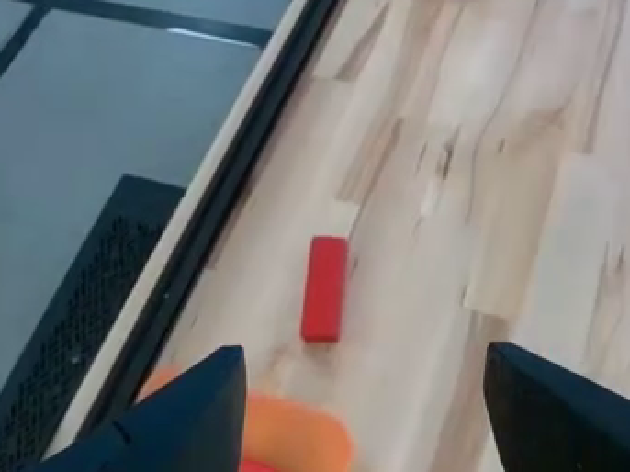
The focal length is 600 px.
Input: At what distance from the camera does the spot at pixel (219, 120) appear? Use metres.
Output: 1.6
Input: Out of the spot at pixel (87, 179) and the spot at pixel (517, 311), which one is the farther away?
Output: spot at pixel (87, 179)
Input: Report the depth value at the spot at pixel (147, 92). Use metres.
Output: 1.7
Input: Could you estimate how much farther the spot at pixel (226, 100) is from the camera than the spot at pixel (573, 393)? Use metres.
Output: 1.6
